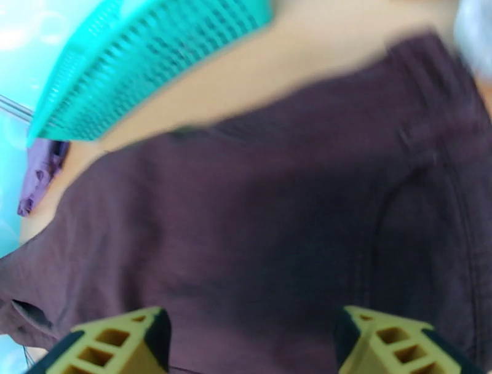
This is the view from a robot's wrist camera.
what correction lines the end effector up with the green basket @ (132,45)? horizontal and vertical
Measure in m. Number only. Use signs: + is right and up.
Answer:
(-0.103, 0.116)
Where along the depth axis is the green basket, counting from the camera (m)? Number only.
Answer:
0.172
